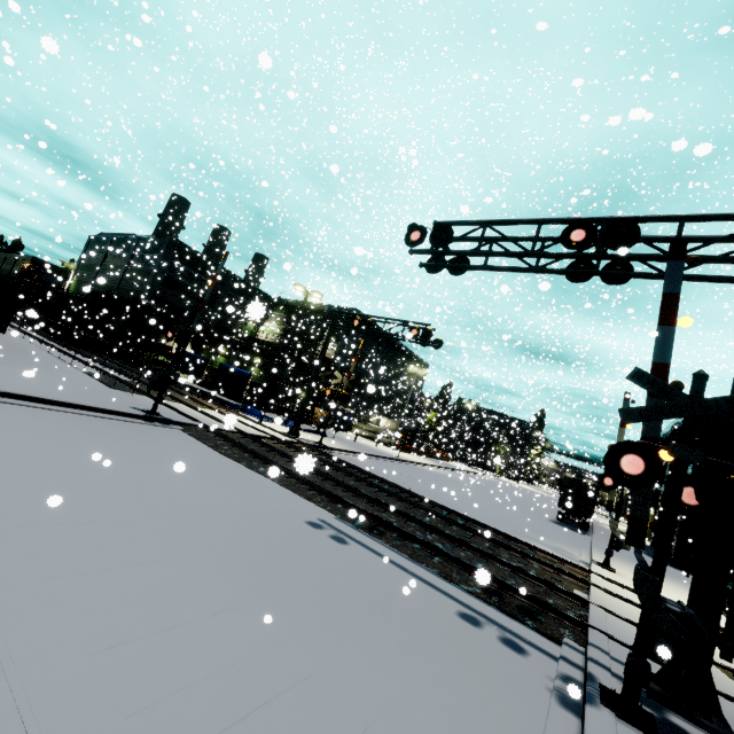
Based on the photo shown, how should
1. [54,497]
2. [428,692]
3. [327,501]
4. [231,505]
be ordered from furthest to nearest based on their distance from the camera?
[327,501], [231,505], [54,497], [428,692]

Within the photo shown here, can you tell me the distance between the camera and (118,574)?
4.91 metres

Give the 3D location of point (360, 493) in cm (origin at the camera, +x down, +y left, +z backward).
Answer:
(477, 24, -1380)

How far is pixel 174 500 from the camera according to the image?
26.1ft

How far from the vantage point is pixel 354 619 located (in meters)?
5.72

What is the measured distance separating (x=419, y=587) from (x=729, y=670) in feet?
23.9

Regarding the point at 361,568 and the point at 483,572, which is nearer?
the point at 483,572

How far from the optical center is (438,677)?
504 centimetres

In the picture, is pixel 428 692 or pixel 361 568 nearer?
pixel 428 692

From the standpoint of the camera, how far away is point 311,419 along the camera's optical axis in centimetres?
3812

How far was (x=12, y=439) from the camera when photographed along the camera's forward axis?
27.1ft

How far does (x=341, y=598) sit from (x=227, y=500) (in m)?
4.14

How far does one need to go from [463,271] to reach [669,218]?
16.0ft

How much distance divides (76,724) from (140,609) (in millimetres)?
1533

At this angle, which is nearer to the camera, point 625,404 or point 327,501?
point 327,501

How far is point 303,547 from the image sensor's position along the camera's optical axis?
306 inches

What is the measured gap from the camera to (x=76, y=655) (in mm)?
3527

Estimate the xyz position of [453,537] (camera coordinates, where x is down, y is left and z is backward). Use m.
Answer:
(5.45, -2.77, -11.73)

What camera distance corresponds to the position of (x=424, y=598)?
24.1 ft

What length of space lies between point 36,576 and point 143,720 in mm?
2453

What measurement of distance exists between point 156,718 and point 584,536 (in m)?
29.4

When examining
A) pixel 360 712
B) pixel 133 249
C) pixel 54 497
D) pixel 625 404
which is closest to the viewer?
pixel 360 712

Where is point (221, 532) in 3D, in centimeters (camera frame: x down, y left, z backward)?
(324, 284, -718)
